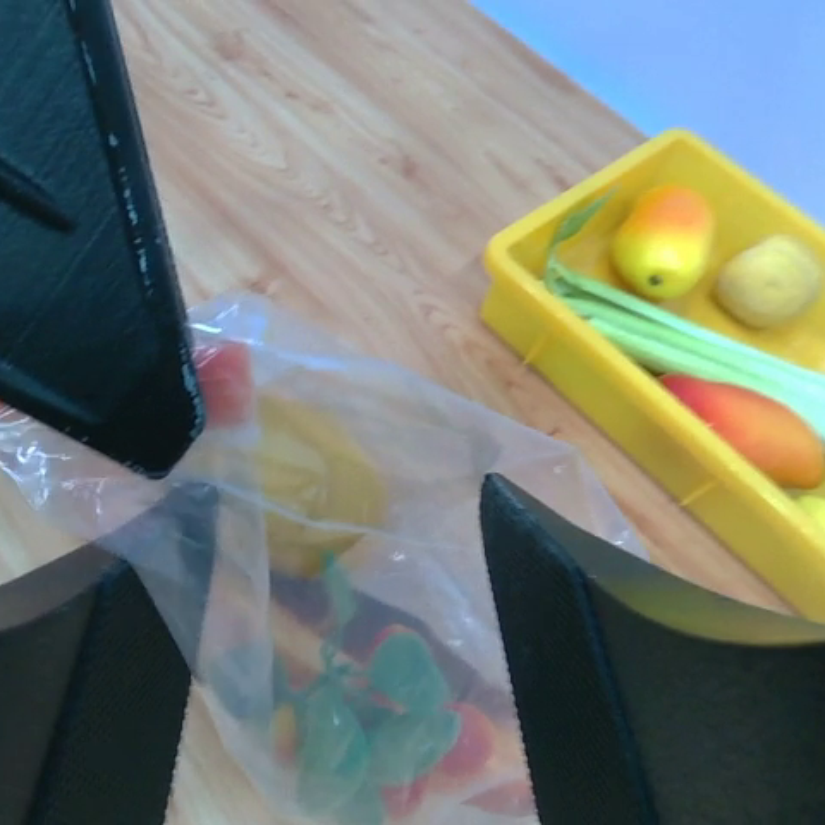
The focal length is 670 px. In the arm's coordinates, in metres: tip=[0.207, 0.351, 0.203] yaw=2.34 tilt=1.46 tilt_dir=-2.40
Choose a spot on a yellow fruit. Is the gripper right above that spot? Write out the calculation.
Yellow fruit: at (660, 248)
Going straight down, the gripper lands at: (272, 679)
Error right in the image ≈ 0.234 m
Error up in the image ≈ 0.268 m
Image right, in the arm's axes = (cos(yaw), sin(yaw)) = (cos(2.34), sin(2.34)) = (-0.696, 0.718)
Image up, in the arm's axes = (-sin(yaw), cos(yaw)) = (-0.718, -0.696)
Move = error right * image right + error up * image up = 0.234 * (-0.696, 0.718) + 0.268 * (-0.718, -0.696) = (-0.355, -0.019) m
Target = tip + move = (0.207, 0.351) + (-0.355, -0.019) = (-0.148, 0.332) m
Distance to move = sqrt((-0.355)^2 + (-0.019)^2) = 0.356 m
Lined up (within 0.02 m)? 0.356 >= 0.02, so no
